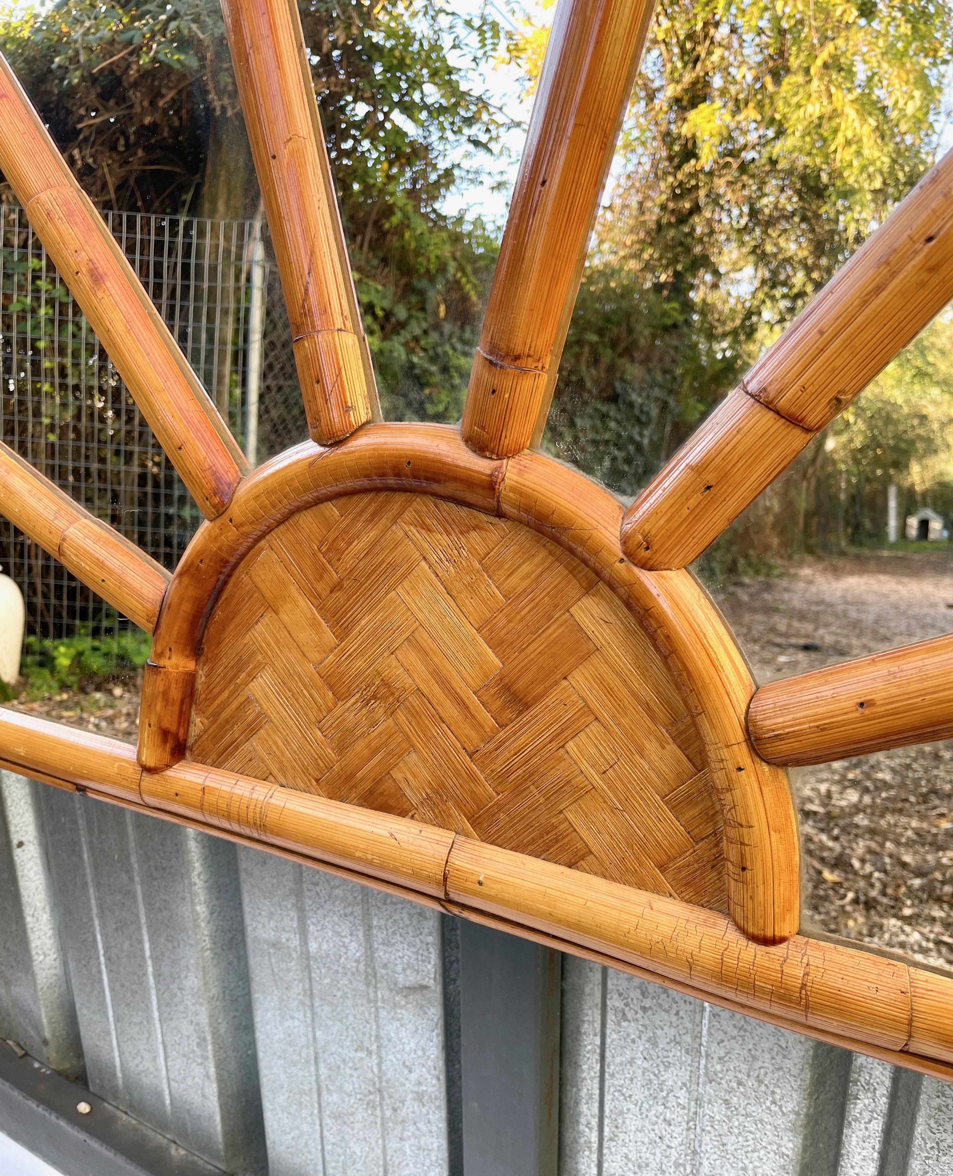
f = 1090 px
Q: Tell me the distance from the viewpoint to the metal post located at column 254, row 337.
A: Roughly 4.58 meters.
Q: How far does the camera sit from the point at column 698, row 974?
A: Roughly 3.59 meters.
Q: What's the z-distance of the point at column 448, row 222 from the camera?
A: Roughly 4.00 meters.
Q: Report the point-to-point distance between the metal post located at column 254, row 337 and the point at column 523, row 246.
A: Roughly 1.48 meters.
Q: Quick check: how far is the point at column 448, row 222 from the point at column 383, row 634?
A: Roughly 1.55 meters.
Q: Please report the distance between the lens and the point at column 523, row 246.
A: Roughly 3.57 meters.
